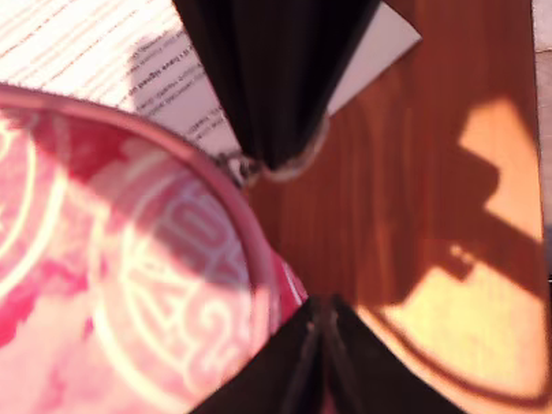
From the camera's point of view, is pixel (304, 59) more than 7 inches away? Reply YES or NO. NO
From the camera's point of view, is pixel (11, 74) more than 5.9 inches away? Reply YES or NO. YES
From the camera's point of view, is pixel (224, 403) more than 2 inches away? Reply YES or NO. YES
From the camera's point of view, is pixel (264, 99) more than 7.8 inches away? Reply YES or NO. NO
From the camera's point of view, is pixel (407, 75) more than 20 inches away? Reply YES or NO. NO
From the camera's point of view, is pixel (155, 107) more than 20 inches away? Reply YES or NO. NO
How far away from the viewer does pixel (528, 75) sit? 8.4 inches
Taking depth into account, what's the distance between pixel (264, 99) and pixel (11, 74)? 7.4 inches
